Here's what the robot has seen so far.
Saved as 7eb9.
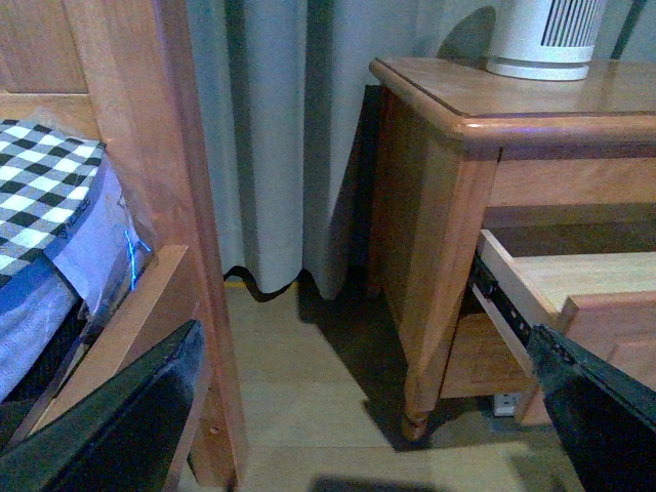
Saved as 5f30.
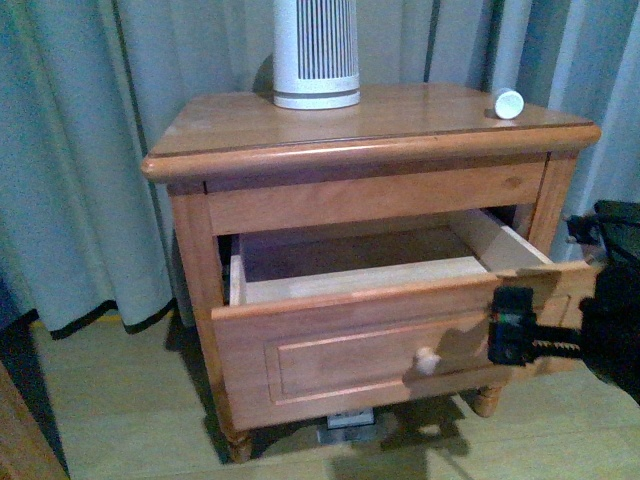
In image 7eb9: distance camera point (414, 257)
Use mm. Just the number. 530
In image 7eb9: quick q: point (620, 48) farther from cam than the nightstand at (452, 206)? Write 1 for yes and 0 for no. 1
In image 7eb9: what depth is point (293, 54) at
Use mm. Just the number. 678
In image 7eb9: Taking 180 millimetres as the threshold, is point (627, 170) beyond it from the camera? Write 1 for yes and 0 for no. 1
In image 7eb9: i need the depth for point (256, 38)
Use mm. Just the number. 643
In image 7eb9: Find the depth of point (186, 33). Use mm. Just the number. 352
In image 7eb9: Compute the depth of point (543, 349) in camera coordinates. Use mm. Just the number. 95
